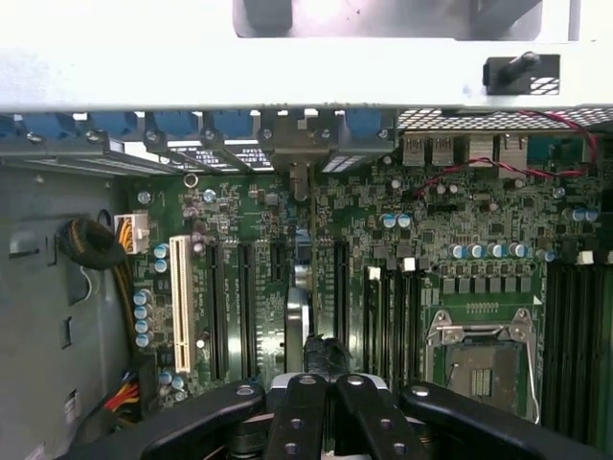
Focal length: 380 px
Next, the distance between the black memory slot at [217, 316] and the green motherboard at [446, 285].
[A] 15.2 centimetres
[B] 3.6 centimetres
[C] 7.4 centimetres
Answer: [A] 15.2 centimetres
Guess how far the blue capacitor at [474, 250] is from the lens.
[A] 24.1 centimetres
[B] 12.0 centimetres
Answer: [A] 24.1 centimetres
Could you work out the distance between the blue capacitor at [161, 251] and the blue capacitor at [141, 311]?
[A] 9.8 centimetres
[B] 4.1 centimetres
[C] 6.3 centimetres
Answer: [B] 4.1 centimetres
